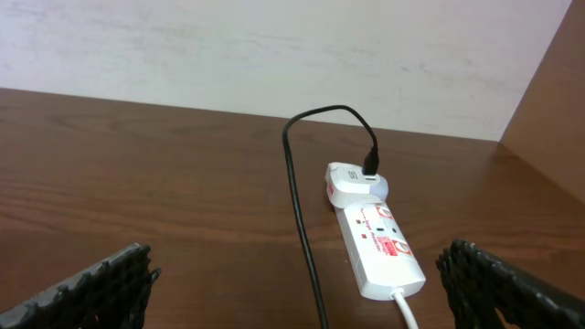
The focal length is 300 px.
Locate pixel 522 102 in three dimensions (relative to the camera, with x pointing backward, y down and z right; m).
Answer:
(-0.633, -0.130, 0.502)

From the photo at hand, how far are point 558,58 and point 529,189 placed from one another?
0.28 metres

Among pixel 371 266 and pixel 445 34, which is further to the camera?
pixel 445 34

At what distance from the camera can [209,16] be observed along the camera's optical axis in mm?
510

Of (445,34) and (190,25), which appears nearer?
(190,25)

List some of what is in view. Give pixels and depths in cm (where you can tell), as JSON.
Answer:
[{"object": "socket", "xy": [379, 243], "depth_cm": 30.1}, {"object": "white cord", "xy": [401, 306]}, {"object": "white plug", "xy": [355, 183], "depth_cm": 34.4}]

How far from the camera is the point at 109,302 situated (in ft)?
0.23

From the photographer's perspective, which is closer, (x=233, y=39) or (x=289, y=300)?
(x=289, y=300)

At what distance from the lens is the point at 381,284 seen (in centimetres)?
26.6

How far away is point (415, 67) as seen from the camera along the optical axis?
59.0 cm

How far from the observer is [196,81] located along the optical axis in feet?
1.86

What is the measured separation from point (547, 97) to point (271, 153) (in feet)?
1.82

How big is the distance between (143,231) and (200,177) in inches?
4.38

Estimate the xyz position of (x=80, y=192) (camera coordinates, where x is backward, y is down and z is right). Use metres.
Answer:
(-0.350, 0.035, -0.249)

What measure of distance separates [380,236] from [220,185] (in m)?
0.21

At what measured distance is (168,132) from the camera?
0.50 meters

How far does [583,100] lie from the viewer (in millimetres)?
511

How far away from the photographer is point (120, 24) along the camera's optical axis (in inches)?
19.84
